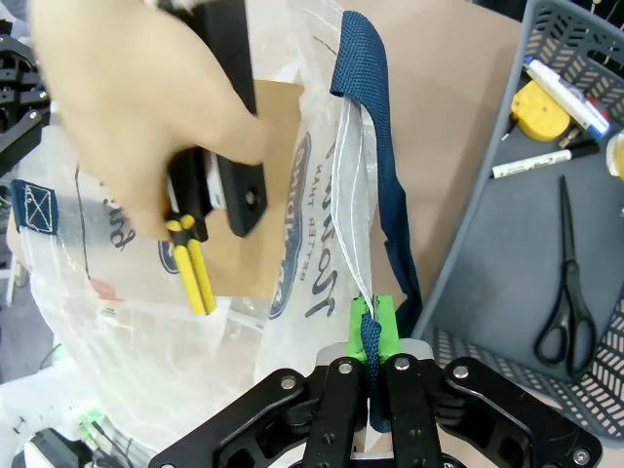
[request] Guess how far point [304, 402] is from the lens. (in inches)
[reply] 3.7 inches
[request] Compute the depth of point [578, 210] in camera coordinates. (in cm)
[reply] 24.6 centimetres
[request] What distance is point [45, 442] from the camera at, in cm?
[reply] 65.3 centimetres
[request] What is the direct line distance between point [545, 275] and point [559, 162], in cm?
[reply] 10.1 centimetres
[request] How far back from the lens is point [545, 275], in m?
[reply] 0.252 metres
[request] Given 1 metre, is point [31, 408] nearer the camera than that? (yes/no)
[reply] Yes
